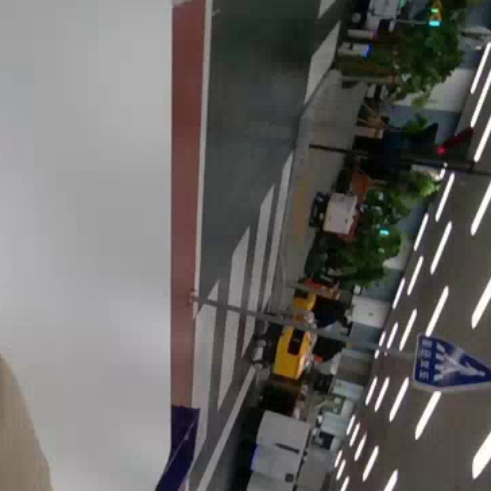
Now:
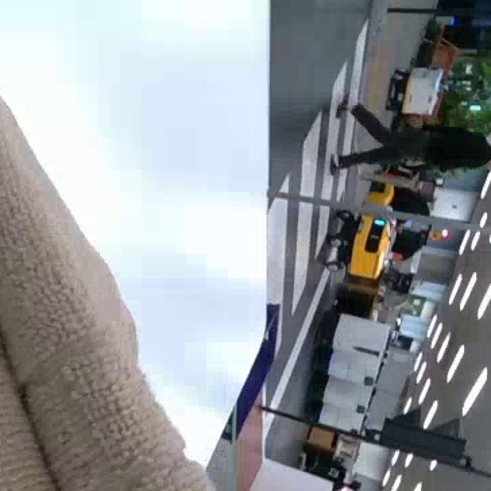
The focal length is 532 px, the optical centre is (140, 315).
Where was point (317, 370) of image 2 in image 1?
[241, 464]
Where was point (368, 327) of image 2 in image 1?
[290, 424]
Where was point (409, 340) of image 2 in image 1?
[330, 437]
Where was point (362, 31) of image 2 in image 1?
[287, 160]
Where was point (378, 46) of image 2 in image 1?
[301, 174]
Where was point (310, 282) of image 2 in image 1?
[237, 378]
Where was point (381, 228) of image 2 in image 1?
[302, 333]
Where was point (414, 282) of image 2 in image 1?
[334, 382]
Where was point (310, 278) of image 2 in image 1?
[237, 374]
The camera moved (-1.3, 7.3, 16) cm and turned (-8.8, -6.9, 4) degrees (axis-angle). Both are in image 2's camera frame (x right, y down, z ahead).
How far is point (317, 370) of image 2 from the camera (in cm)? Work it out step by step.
In image 1: (241, 464)
Lens distortion: small
Without the rotation = (241, 464) rotated by (8.8, 6.9, -4) degrees = (313, 373)
Shift in x = 313 − 317 = -4 px, too small to triangulate
Depth by eye ≈ 867.7 cm
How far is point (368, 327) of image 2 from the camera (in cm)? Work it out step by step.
In image 1: (290, 424)
Lens distortion: small
Without the rotation = (290, 424) rotated by (8.8, 6.9, -4) degrees = (363, 330)
Shift in x = 363 − 368 = -5 px, too small to triangulate
Depth by eye ≈ 817.6 cm
